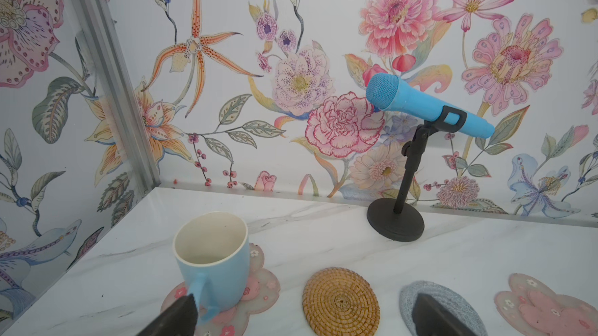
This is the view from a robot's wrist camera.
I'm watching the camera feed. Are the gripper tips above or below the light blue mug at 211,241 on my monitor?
below
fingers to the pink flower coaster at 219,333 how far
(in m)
0.249
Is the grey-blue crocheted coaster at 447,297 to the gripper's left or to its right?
right
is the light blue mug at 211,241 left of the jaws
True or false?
true
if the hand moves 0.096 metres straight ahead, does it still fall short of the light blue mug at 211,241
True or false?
true
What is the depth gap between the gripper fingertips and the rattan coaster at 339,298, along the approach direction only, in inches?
6.2
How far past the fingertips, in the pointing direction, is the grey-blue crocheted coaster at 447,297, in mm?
164
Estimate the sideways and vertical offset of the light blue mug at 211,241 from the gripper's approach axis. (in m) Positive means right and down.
(-0.125, 0.121)
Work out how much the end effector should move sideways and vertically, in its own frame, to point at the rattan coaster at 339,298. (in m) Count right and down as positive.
(0.051, 0.199)
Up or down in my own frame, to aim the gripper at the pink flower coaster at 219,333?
down
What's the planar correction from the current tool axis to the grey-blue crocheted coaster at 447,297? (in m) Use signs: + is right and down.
(0.213, 0.209)
